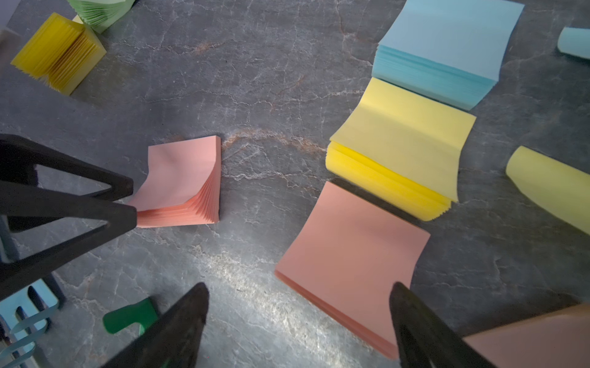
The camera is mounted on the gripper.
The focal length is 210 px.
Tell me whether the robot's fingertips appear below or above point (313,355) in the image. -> above
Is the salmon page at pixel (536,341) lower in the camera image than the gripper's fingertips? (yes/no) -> yes
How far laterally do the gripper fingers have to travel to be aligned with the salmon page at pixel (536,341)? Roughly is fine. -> right by 14 centimetres
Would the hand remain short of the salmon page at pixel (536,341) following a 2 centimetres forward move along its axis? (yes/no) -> no
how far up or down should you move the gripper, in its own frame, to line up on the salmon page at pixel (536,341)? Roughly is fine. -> down by 5 centimetres
